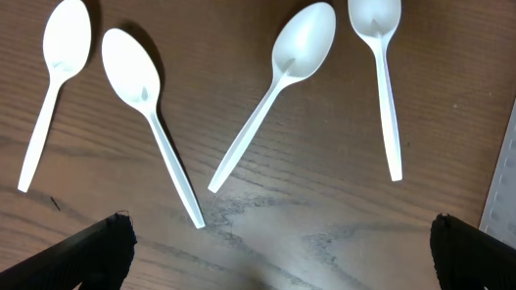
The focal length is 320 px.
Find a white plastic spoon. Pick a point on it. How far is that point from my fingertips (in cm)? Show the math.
Where the fingertips would meet: pixel (274, 232), depth ≈ 9.5 cm
White plastic spoon: pixel (303, 42), depth ≈ 23.0 cm
Ahead = object depth - fingertip depth = 23.0 - 9.5 = 13.5 cm
Right of the fingertips ≈ 1.9 cm
Down from the fingertips ≈ -9.0 cm
Straight-line distance = √(ahead² + right² + down²) = √(13.5² + 1.9² + (-9.0)²) = 16.3 cm
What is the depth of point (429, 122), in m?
0.243
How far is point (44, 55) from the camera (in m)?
0.251
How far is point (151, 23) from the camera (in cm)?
24.4
